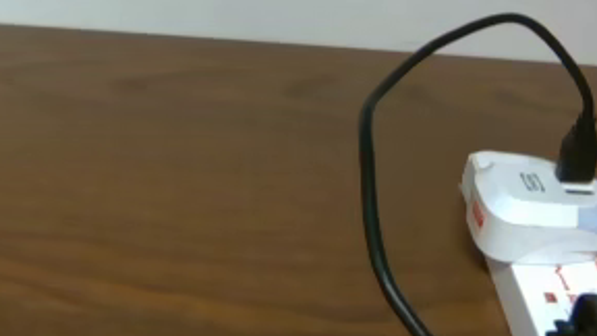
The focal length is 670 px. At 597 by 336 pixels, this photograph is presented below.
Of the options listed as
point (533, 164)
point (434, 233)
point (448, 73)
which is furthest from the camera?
point (448, 73)

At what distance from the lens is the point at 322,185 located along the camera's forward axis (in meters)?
0.437

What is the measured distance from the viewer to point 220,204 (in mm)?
412

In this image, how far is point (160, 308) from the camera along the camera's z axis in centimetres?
33.8

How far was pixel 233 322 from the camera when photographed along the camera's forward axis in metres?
0.335

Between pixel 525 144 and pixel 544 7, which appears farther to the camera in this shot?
pixel 544 7

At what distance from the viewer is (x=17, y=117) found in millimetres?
479

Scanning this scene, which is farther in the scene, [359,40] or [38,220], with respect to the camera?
[359,40]

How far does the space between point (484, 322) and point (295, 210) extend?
0.122 meters

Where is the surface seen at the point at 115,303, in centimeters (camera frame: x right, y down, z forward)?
(-9.3, 6.9, 33.6)

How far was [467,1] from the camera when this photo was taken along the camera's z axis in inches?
23.79

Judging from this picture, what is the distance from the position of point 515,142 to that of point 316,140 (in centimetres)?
14.0

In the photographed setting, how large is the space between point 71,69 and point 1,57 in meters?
0.071

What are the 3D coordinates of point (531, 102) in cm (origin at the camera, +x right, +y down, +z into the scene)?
(17.9, -5.2, 54.8)

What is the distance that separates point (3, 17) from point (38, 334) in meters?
0.411

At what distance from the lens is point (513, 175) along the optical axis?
0.361m

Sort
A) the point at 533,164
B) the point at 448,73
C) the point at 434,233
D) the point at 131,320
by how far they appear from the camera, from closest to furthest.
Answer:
the point at 131,320 → the point at 533,164 → the point at 434,233 → the point at 448,73

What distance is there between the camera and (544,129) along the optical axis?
20.27 inches

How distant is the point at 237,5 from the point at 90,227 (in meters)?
0.298

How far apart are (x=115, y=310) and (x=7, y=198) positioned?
121mm

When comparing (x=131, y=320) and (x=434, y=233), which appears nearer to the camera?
(x=131, y=320)

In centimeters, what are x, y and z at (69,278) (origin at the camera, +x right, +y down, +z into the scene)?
(-12.1, 5.9, 34.8)

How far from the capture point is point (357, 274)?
0.369 meters
